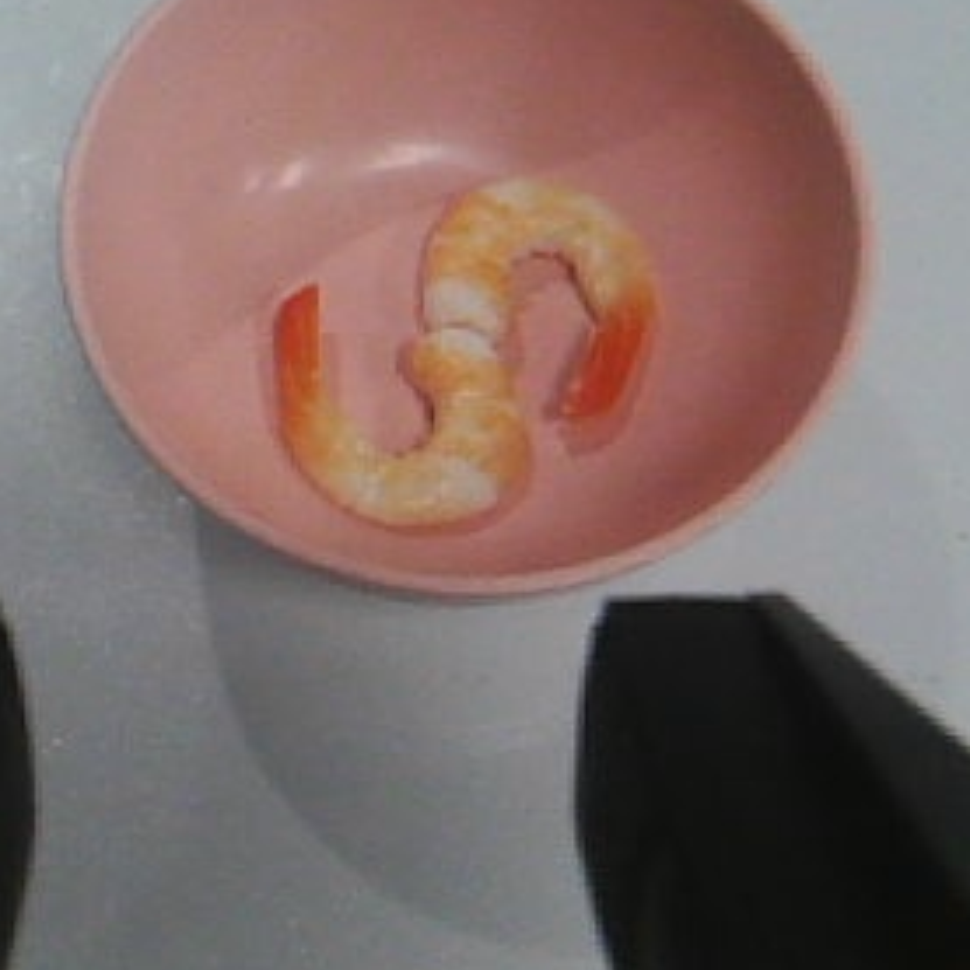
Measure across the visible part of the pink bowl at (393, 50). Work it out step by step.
True size ≈ 12.9 cm
Opposite edges: (64, 241), (866, 241)
Size in the image = 866 - 64 = 802 px
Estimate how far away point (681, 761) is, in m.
0.092
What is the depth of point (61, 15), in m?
0.383
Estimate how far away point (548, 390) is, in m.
0.308
